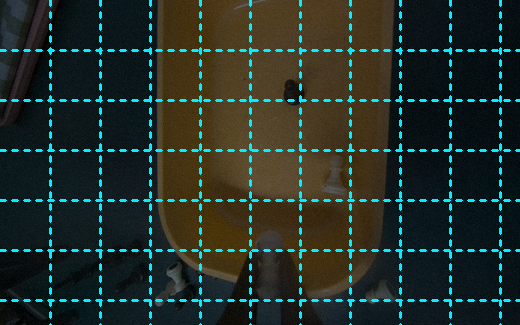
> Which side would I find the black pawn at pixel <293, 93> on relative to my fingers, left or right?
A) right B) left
A) right
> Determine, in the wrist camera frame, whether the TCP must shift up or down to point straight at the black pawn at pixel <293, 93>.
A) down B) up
B) up
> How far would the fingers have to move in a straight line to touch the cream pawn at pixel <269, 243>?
0.013 m
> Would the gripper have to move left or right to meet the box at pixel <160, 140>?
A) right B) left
B) left
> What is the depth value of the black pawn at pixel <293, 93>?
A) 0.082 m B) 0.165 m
B) 0.165 m
